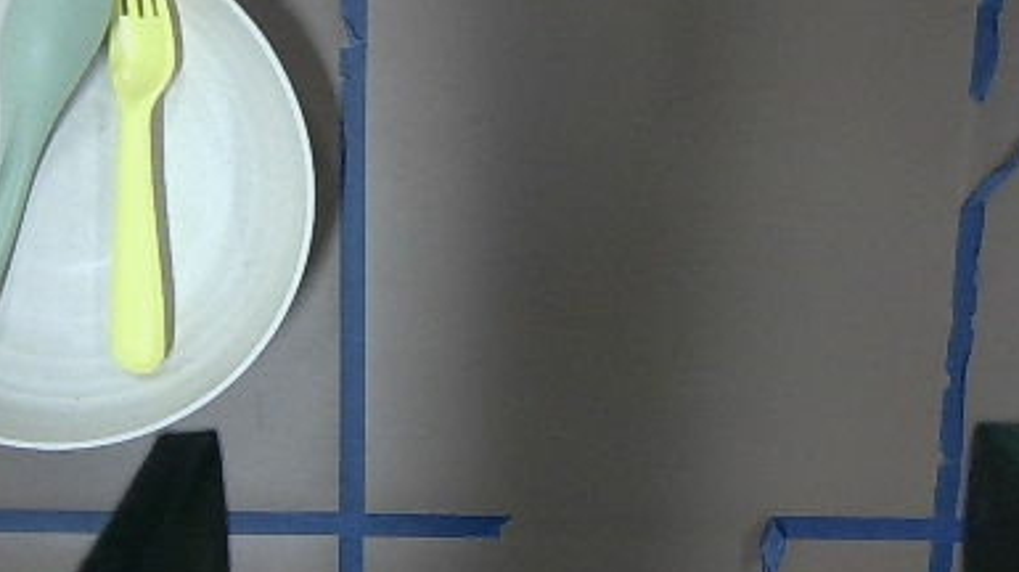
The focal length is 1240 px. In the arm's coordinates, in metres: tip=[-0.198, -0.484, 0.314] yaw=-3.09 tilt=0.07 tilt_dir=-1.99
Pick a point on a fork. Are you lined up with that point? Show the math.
Fork: pixel (144, 30)
Going straight down, the gripper lands at: (526, 144)
Gap right in the picture ≈ -0.139 m
Gap up in the picture ≈ 0.046 m
Picture right, in the arm's axes = (cos(yaw), sin(yaw)) = (cos(-3.09), sin(-3.09)) = (-0.999, -0.052)
Picture up, in the arm's axes = (-sin(yaw), cos(yaw)) = (0.052, -0.999)
Move = gap right × picture right + gap up × picture up = -0.139 × (-0.999, -0.052) + 0.046 × (0.052, -0.999) = (0.141, -0.039) m
Goal = tip + move = (-0.198, -0.484) + (0.141, -0.039) = (-0.057, -0.523) m
Distance to move = √(0.141² + (-0.039)²) = 0.146 m
Lined up (within 0.02 m)? 0.146 ≥ 0.02, so no
